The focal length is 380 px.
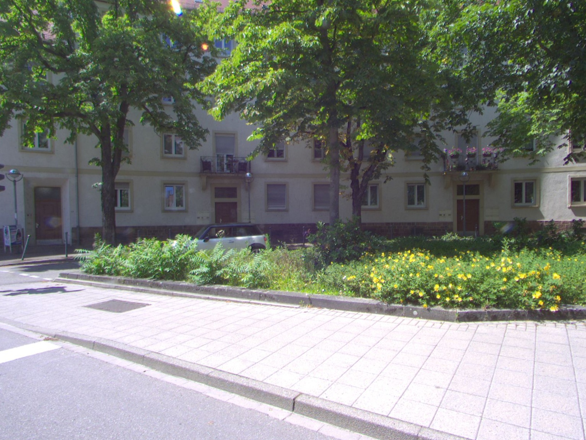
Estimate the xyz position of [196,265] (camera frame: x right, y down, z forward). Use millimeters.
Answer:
(-1955, 888, 7710)

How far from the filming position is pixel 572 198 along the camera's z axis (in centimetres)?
2191

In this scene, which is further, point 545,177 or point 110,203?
point 545,177

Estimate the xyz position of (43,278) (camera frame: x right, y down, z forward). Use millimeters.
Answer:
(-7029, 1594, 10778)

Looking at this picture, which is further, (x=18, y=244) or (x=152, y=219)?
(x=152, y=219)

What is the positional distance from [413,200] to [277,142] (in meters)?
17.6

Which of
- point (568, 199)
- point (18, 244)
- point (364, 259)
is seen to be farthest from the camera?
point (568, 199)

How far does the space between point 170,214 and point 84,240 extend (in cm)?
471

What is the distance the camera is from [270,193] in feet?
79.2

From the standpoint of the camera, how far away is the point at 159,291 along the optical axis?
25.5 feet

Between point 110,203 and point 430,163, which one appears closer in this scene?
point 110,203

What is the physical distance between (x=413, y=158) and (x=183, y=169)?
14391 mm

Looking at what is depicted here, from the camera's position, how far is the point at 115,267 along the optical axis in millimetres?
9535

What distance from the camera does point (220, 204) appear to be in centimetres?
2361

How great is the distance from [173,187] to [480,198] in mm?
18852

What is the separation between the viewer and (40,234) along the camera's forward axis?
2066 centimetres

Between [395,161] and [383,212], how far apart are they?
3.24 meters

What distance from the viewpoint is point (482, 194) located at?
2330cm

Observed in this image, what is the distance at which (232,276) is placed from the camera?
8521mm

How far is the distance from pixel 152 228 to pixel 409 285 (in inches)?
767

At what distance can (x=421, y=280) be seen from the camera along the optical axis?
17.2 feet

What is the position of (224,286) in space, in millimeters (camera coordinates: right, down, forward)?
(-1305, 1234, 7257)

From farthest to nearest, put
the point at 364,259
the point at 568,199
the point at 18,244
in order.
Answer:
the point at 568,199 > the point at 18,244 > the point at 364,259
